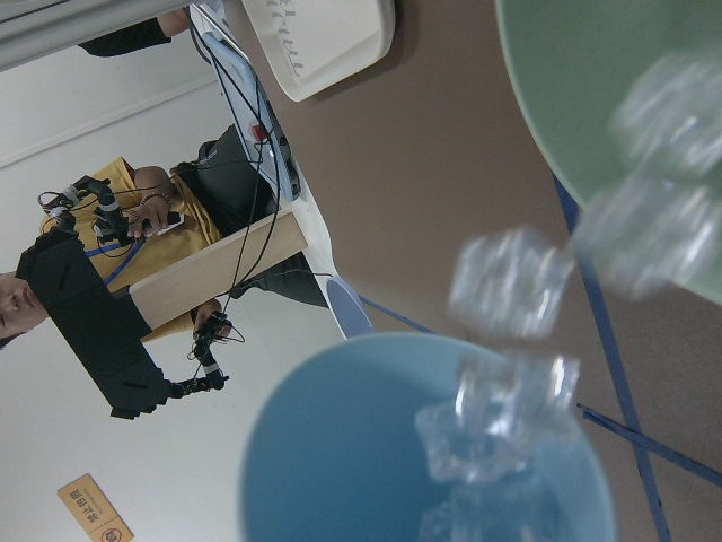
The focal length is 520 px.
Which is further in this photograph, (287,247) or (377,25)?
(287,247)

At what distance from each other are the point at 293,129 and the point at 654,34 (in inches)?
17.16

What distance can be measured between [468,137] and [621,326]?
126 millimetres

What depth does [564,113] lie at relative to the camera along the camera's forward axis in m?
0.16

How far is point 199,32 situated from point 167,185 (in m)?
0.65

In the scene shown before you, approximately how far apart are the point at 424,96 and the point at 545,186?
0.313 feet

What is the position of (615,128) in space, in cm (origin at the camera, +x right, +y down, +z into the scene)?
(7.5, -4.3, 15.4)

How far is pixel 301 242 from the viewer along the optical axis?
121.7cm

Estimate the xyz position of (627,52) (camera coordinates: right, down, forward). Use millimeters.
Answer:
(76, -64, 150)

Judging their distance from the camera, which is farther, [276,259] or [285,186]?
[276,259]

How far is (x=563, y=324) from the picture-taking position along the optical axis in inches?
11.77

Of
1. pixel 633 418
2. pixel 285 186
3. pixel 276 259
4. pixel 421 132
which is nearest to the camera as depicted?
pixel 633 418

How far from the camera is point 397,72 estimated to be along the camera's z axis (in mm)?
318

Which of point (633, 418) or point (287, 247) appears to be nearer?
point (633, 418)

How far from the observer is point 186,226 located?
1522mm

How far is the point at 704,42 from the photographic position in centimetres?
14.4

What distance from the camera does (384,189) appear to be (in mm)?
421

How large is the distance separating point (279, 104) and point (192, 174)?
1.05 metres

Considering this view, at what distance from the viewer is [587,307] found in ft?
0.89

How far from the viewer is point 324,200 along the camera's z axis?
22.71 inches

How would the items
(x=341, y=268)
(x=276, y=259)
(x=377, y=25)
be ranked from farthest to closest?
(x=276, y=259) → (x=341, y=268) → (x=377, y=25)

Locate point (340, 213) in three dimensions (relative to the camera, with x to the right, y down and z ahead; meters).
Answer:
(-0.023, -0.063, 0.551)

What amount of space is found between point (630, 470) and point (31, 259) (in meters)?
1.09
